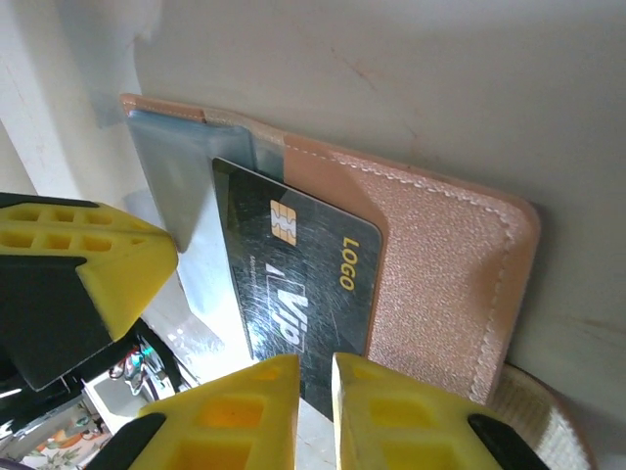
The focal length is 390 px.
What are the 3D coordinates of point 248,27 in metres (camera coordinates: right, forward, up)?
(-0.015, 0.094, 0.051)

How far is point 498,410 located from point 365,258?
4.7 centimetres

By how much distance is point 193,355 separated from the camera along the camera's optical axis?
29.4 centimetres

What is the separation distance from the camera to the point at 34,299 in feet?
0.404

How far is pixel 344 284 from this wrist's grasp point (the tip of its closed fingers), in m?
0.023

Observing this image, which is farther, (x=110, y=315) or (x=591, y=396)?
(x=110, y=315)

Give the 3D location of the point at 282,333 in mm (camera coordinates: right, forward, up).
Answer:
(-10, 133, -34)

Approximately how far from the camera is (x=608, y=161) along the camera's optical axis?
0.054m

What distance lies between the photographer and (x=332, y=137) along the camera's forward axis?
90 millimetres

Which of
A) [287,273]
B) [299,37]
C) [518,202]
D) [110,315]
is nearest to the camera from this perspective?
[518,202]

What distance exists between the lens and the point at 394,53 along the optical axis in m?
0.070

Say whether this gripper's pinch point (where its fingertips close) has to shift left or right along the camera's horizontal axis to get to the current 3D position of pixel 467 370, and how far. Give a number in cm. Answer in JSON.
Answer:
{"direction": "right", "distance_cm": 3.3}

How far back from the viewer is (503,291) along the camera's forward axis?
0.228 feet

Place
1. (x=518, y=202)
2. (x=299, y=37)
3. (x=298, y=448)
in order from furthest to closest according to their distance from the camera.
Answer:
1. (x=298, y=448)
2. (x=299, y=37)
3. (x=518, y=202)

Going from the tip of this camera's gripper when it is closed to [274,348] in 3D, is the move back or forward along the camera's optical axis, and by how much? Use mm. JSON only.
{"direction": "forward", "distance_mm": 49}

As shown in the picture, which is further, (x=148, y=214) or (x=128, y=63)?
(x=148, y=214)

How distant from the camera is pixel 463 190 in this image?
6.7 cm

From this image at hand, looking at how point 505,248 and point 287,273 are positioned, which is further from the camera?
point 287,273

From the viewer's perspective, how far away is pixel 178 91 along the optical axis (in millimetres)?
132

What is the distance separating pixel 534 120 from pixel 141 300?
13.9 cm

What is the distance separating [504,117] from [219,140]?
7.7 cm

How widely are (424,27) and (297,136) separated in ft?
0.118

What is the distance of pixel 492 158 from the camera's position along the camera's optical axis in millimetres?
65

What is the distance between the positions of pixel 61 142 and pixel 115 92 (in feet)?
0.554

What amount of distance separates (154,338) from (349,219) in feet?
1.111

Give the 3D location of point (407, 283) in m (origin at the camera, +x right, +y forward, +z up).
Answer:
(0.021, 0.085, -0.011)

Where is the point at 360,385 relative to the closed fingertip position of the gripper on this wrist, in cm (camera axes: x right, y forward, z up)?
(0.8, -2.0, 0.5)
